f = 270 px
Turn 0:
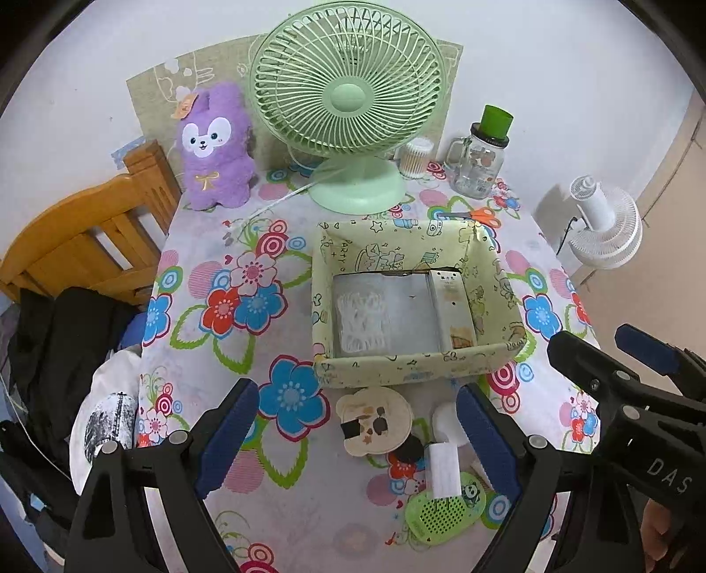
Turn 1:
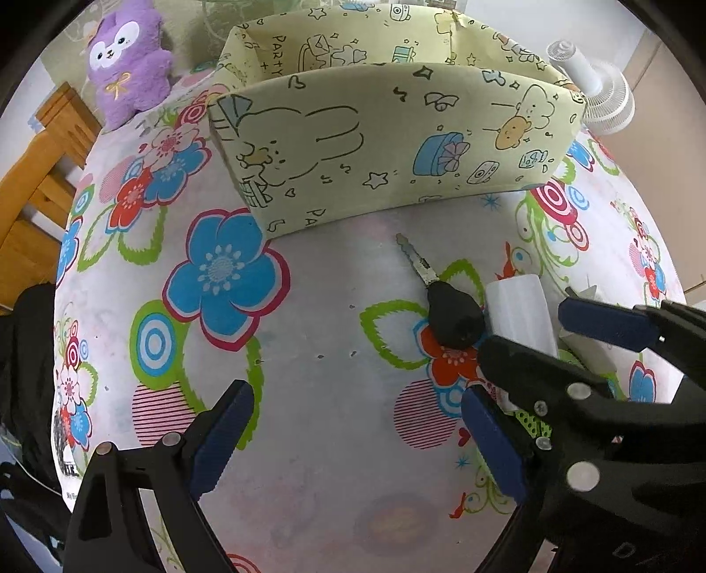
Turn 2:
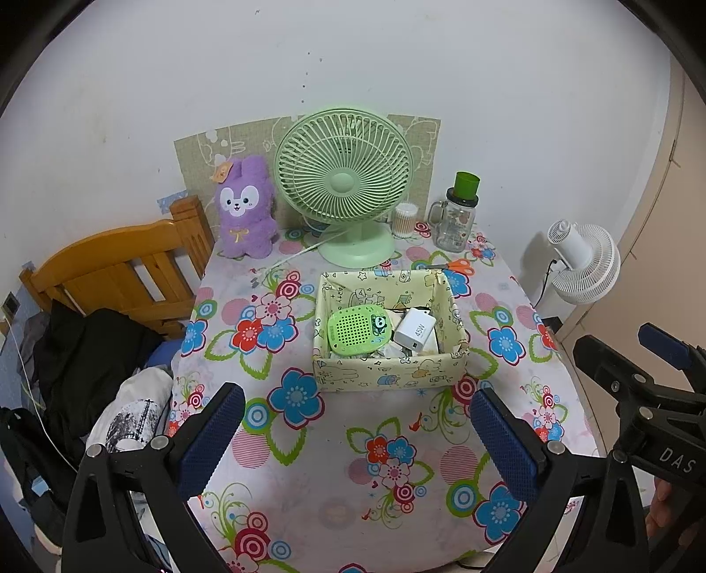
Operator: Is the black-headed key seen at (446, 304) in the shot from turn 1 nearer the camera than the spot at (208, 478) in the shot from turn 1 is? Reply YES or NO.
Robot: NO
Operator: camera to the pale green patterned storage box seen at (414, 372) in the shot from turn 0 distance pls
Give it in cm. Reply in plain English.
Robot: 23.7 centimetres, roughly.
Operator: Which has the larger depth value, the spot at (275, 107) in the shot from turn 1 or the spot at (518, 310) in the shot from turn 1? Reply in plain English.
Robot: The spot at (518, 310) in the shot from turn 1 sits farther back.
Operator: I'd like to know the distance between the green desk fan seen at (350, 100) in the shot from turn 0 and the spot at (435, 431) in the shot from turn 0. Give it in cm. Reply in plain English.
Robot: About 36.4 centimetres.
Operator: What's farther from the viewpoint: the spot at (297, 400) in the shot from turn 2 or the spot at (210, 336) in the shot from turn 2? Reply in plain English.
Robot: Probably the spot at (210, 336) in the shot from turn 2.
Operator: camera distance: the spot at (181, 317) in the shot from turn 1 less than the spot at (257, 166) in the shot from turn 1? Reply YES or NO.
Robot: NO
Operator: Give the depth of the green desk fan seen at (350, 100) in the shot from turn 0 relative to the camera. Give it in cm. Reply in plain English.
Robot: Roughly 21.8 centimetres from the viewpoint.
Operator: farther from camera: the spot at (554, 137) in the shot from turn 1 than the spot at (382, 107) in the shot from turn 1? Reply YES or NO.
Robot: YES
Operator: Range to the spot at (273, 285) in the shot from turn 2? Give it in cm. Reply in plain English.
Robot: Its depth is about 53.3 centimetres.
